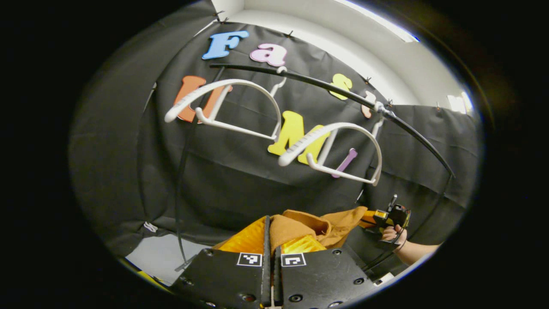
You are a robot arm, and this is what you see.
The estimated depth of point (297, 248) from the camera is 7.6 centimeters.
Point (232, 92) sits 61.3 centimeters from the camera.
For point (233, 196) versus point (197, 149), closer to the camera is point (197, 149).
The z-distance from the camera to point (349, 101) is 76.1 centimeters.
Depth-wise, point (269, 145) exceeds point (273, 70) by 46.3 centimeters.
